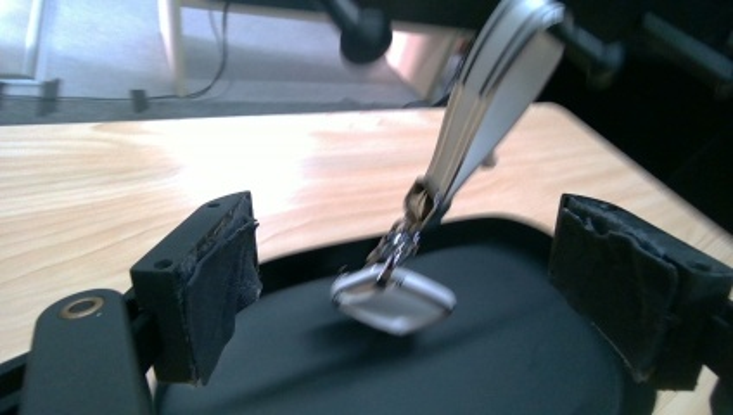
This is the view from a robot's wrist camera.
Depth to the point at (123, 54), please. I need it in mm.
1498 millimetres
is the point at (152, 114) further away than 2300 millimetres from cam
no
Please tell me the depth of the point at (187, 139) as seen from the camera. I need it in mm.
296 millimetres
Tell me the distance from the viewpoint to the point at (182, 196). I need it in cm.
25.5 centimetres
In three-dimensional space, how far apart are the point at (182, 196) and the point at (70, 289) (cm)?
8.5 centimetres
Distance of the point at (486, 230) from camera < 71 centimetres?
yes
